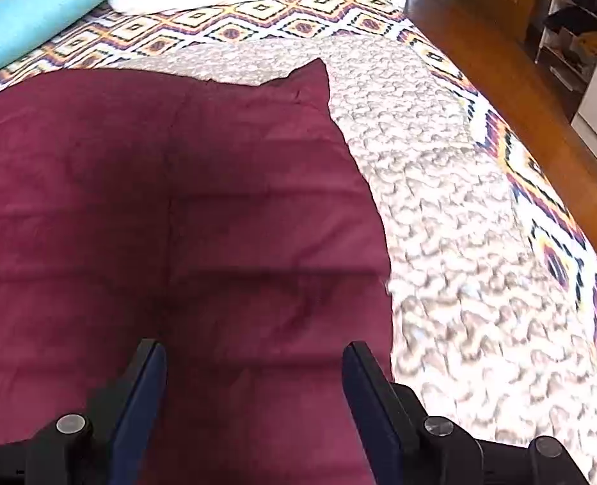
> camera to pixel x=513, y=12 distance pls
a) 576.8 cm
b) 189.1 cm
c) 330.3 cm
b
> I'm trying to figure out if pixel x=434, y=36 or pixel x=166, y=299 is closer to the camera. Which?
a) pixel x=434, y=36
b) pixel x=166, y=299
b
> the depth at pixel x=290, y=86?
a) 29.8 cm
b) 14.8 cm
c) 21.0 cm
a
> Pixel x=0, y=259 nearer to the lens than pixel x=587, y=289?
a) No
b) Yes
b
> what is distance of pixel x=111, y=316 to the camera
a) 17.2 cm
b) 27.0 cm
a
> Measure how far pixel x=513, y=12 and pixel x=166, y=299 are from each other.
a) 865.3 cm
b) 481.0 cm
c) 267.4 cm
c
